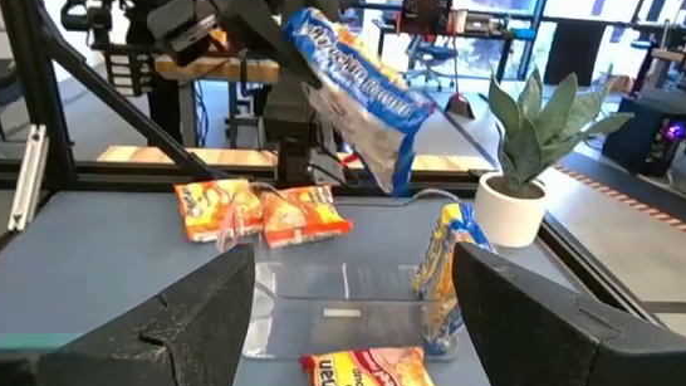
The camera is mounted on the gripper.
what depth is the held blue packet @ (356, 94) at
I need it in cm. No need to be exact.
Depth: 25 centimetres.
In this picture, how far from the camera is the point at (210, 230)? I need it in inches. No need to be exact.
It's about 20 inches away.
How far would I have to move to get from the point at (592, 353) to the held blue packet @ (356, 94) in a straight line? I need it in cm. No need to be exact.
The distance is about 21 centimetres.
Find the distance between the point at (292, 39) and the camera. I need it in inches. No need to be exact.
11 inches from the camera.
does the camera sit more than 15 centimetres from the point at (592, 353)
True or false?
false
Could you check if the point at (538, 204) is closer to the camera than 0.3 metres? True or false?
false
